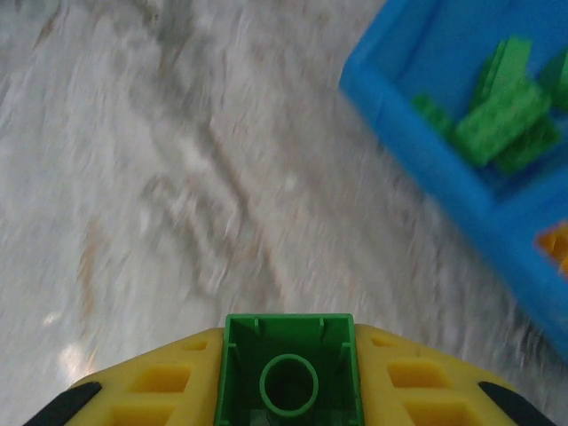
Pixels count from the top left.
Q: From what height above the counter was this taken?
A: Around 257 mm
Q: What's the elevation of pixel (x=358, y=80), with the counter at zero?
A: Around 51 mm
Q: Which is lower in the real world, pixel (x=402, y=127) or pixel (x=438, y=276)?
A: Pixel (x=438, y=276)
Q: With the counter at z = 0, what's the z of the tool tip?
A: Around 158 mm
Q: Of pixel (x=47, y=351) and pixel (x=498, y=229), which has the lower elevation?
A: Pixel (x=47, y=351)
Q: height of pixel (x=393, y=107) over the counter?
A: Around 56 mm
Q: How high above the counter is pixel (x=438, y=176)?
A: Around 45 mm
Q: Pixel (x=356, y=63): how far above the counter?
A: Around 60 mm
